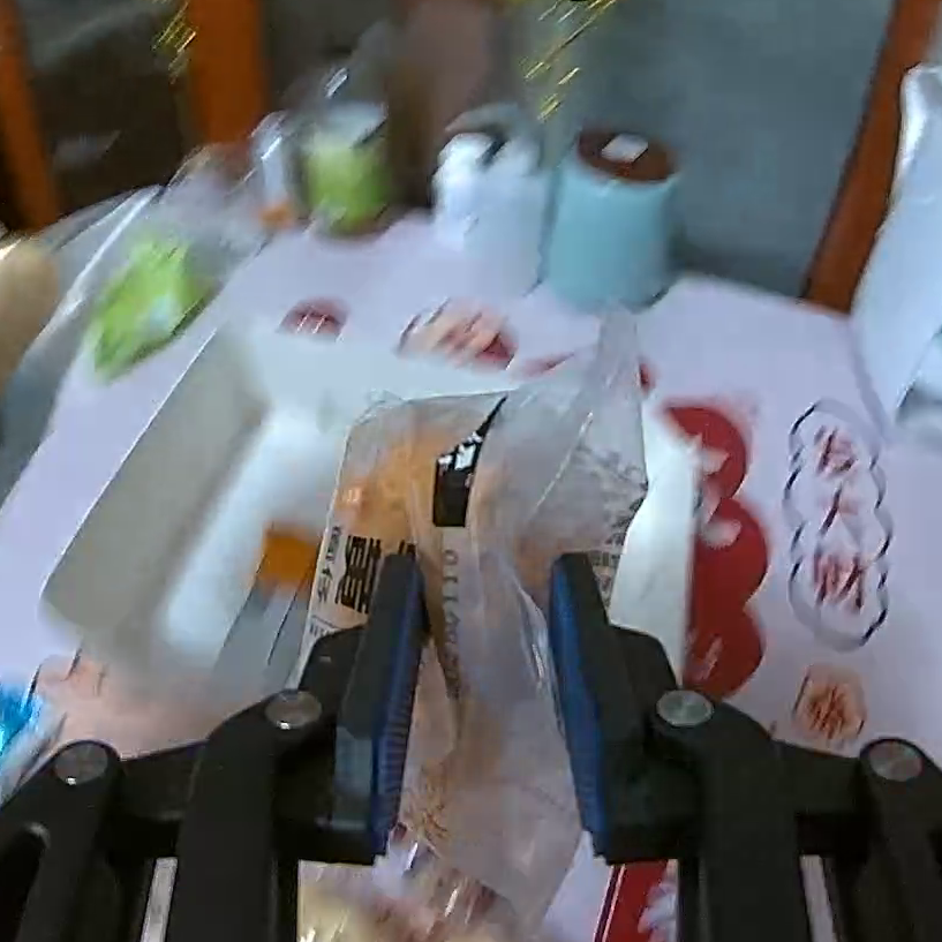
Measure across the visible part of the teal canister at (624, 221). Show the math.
Real size ≈ 10.0 cm
Edge pixels: (552, 217), (672, 224)
Size in pixels = √((672 - 552)² + (224 - 217)²) = 120 px
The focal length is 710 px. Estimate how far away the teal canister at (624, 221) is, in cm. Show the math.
Depth = focal length · real size / size in pixels = 710 · 10.0 / 120 = 59.2 cm
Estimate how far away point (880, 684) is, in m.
0.362
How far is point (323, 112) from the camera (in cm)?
58.7
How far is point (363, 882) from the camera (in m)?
0.276
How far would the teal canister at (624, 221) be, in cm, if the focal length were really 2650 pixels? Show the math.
Depth = focal length · real size / size in pixels = 2650 · 10.0 / 120 = 220.8 cm
